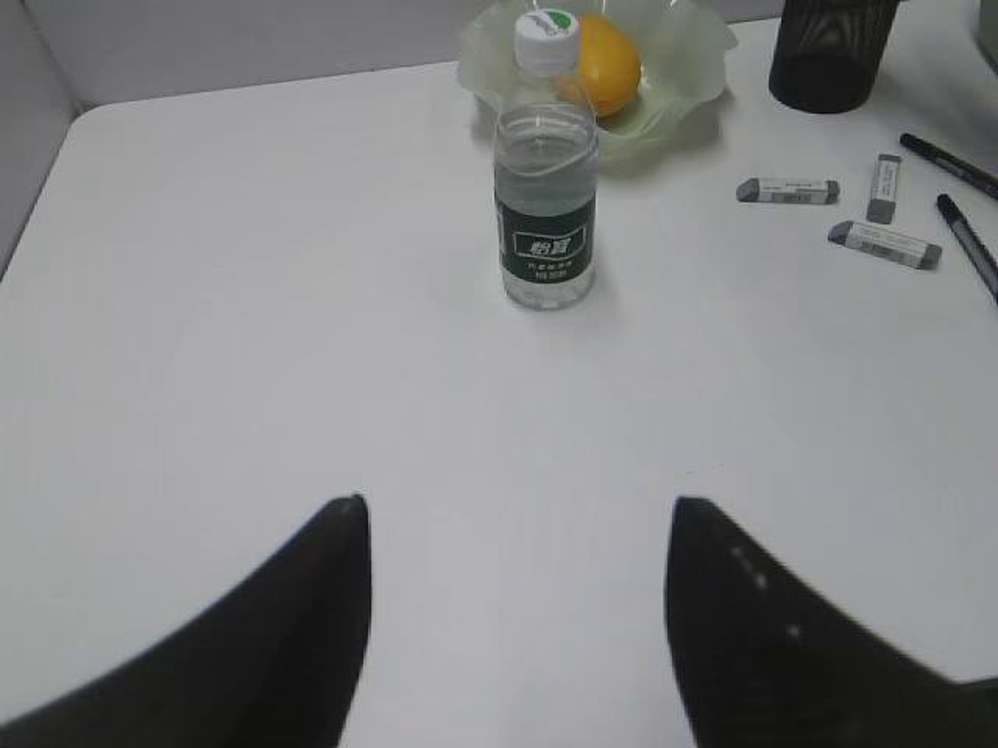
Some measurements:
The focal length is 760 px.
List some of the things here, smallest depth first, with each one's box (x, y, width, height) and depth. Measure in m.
1. clear plastic water bottle: [494, 9, 105, 301]; 0.403 m
2. black pen: [937, 193, 61, 109]; 0.476 m
3. small gray marker: [828, 221, 114, 49]; 0.480 m
4. small gray marker: [867, 154, 34, 70]; 0.519 m
5. black pen: [900, 132, 98, 67]; 0.526 m
6. small gray marker: [736, 178, 105, 26]; 0.527 m
7. black pen holder: [769, 0, 129, 114]; 0.574 m
8. orange fruit: [579, 14, 62, 103]; 0.576 m
9. pale green bowl: [457, 0, 281, 161]; 0.617 m

